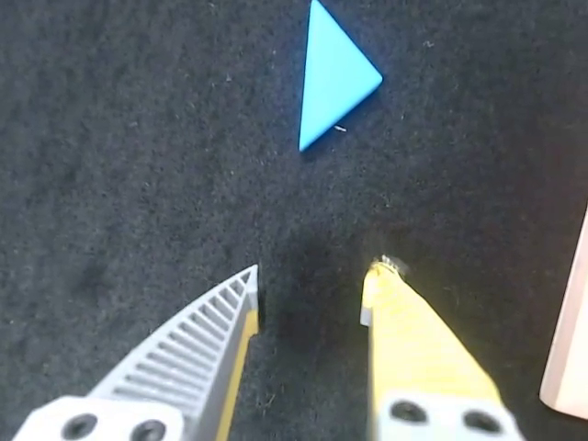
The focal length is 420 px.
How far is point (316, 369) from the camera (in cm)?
14.4
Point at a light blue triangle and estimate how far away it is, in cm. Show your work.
Pixel: (335, 77)
Edges: (304, 75), (381, 82)
Size in the image = √((381 - 304)² + (82 - 75)²) = 77 px
Real size ≈ 2.5 cm
Distance from the camera = focal length · real size / size in the image = 420 · 2.5 / 77 = 13.6 cm
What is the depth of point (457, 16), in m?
0.142
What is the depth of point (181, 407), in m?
0.077
